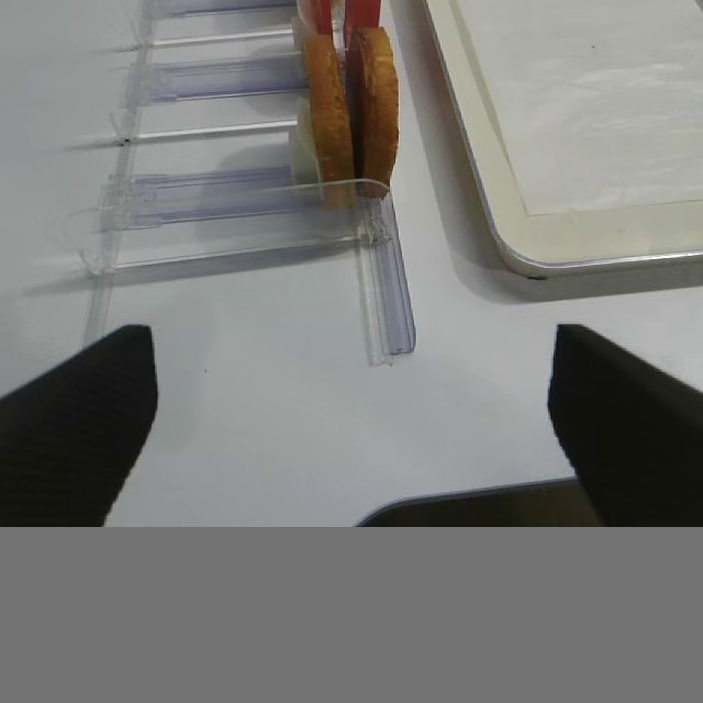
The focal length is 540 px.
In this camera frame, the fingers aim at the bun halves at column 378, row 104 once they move up.
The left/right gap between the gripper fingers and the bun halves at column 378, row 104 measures 1.4 centimetres right.
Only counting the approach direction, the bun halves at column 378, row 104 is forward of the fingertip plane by 17.1 centimetres.
